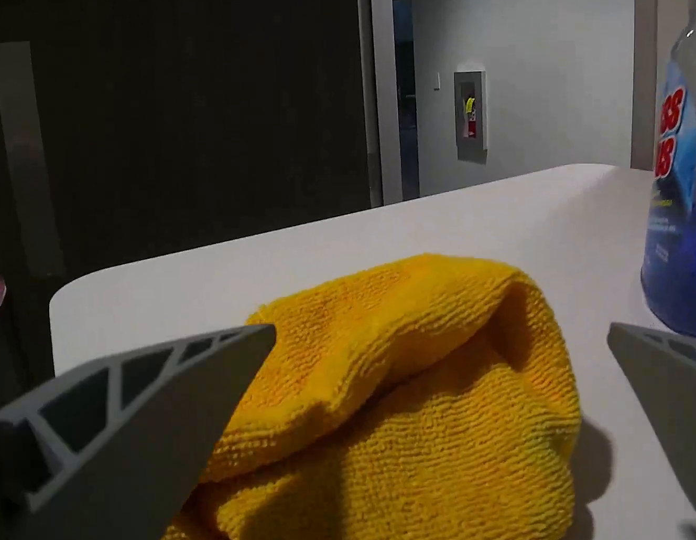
Operator: How far back is the white tabletop located at (496,244) relative to the crumpled mustard-yellow microfibre cloth located at (395,433), as seen by the camera?
Robot: Roughly 25.4 cm
Operator: how far past the surface at (634,191) is the surface at (357,88), depth-wise
Robot: Roughly 88.9 cm
Operator: How far is the surface at (328,43) from where the picture was taken?
Robot: Roughly 131.8 cm
Operator: At what distance from the camera does the surface at (485,302) appear?
Robot: Roughly 16.2 cm
Operator: what is distance of the surface at (118,71) to the camera
Robot: Roughly 109.7 cm
Operator: At what distance from the camera does the surface at (534,240) appear?
Robot: Roughly 40.3 cm
Operator: In the actual world, the white tabletop located at (496,244) is how far from the crumpled mustard-yellow microfibre cloth located at (395,433)?
Robot: Roughly 28.2 cm
Operator: How far from the camera would you say the surface at (456,8) is?
Robot: Roughly 323.0 cm
